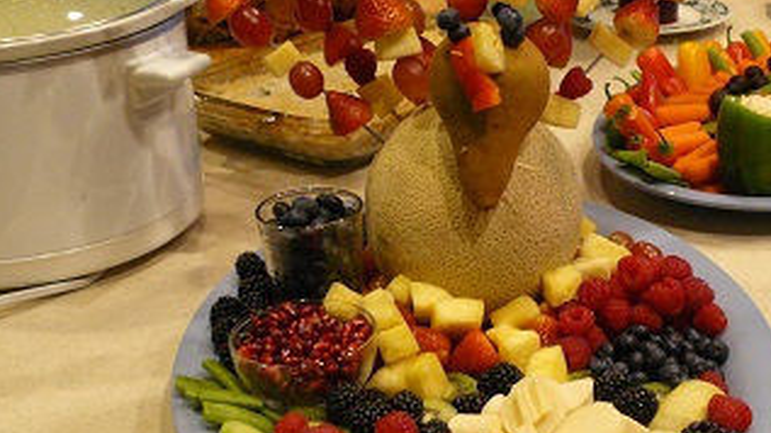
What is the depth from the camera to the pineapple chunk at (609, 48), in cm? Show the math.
Edges: (592, 29), (627, 63)
True size across the line of sight ≈ 3.4 cm
Size in the image = √((627 − 592)² + (63 − 29)²) = 49 px
Focal length ≈ 1210 px
Depth = focal length × true size ÷ size in the image = 1210 × 3.4 ÷ 49 = 84.0 cm
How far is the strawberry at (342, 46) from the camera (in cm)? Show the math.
Edges: (324, 58), (355, 31)
True size across the line of sight ≈ 2.8 cm
Size in the image = √((355 − 324)² + (58 − 31)²) = 41 px
Depth = focal length × true size ÷ size in the image = 1210 × 2.8 ÷ 41 = 82.6 cm
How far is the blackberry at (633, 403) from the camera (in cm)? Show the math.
Edges: (618, 395), (655, 415)
True size across the line of sight ≈ 2.4 cm
Size in the image = √((655 − 618)² + (415 − 395)²) = 42 px
Depth = focal length × true size ÷ size in the image = 1210 × 2.4 ÷ 42 = 69.1 cm
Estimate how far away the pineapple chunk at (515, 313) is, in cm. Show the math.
Edges: (492, 326), (535, 300)
True size across the line of sight ≈ 3.3 cm
Size in the image = √((535 − 492)² + (326 − 300)²) = 50 px
Depth = focal length × true size ÷ size in the image = 1210 × 3.3 ÷ 50 = 79.9 cm
